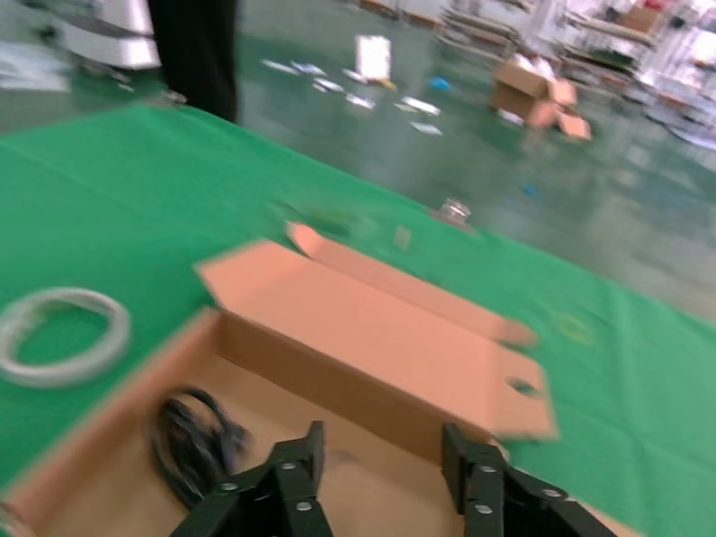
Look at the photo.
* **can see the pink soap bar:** NO
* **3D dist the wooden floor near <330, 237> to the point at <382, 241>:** not in frame
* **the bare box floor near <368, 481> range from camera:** 32.1 centimeters
